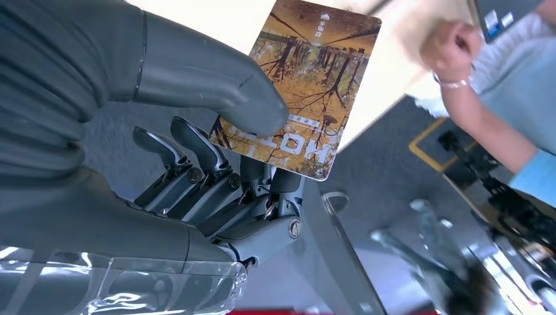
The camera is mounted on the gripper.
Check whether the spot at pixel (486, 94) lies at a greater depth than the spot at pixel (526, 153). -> Yes
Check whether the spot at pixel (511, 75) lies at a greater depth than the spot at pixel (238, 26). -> Yes
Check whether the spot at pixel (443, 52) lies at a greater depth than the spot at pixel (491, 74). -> No
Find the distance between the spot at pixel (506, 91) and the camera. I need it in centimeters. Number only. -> 73.4
